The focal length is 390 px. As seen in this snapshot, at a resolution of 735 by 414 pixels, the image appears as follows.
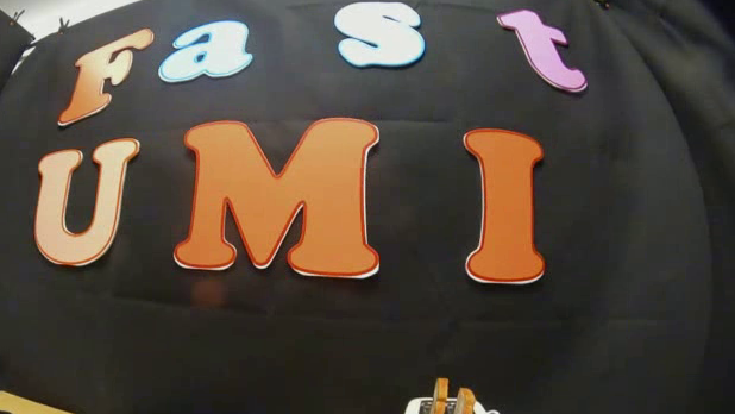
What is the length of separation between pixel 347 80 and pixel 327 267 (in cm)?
39.7

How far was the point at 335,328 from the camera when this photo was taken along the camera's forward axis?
552 mm

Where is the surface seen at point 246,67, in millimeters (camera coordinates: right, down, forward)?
(-222, -336, 714)

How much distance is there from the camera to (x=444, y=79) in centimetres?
69.2

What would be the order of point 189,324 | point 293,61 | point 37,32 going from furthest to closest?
point 37,32
point 293,61
point 189,324

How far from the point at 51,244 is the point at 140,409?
1.450ft

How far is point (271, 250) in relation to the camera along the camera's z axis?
57.9 cm

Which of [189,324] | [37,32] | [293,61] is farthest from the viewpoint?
[37,32]

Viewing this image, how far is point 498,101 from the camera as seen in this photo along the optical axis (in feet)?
2.199

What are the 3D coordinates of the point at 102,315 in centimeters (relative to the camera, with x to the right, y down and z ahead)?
(-47.7, 22.3, 54.2)

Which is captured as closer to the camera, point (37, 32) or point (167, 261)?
point (167, 261)

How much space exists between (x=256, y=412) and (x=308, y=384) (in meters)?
0.105

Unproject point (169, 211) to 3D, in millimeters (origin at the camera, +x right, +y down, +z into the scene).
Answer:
(-347, 2, 605)

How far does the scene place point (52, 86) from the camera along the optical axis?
743mm

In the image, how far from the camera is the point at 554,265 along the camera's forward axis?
0.569 metres

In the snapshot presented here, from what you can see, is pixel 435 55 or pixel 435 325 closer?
pixel 435 325

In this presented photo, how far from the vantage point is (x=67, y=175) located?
0.634 meters

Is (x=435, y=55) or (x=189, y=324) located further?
(x=435, y=55)

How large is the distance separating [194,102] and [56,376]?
2.347 feet

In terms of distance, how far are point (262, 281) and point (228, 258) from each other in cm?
7.0

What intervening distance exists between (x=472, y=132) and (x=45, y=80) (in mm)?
1116

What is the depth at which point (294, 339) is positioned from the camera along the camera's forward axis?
0.546 meters

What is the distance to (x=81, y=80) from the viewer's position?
74.0cm
